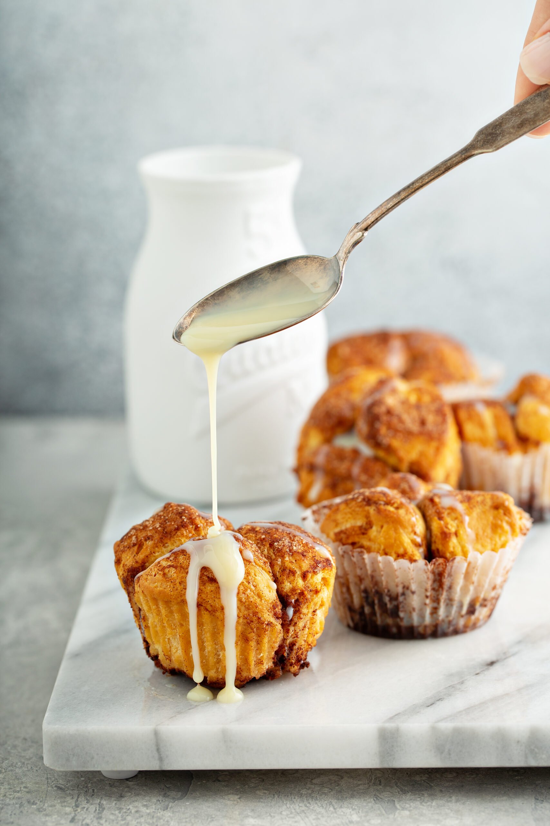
Query: Compare the depth of the spoon bowl at (263, 301) and the white ceramic jug at (254, 375); which is closer to the camera?
Result: The spoon bowl.
Query: How far should the jaws open to grab the white ceramic jug at (254, 375)?
Result: 0.082 meters.
Query: Determine whether the glazed monkey bread muffin at (419, 558) is wider than 0.1 meters.
Result: No.
Query: What distance is the glazed monkey bread muffin at (419, 558) from the camera at?
Result: 0.448 meters.
Query: Roughly how long would you say the spoon bowl at (263, 301) is?
Result: 0.059 meters.
Query: Can u tell how long the white ceramic jug at (254, 375) is
Result: 0.147 meters.
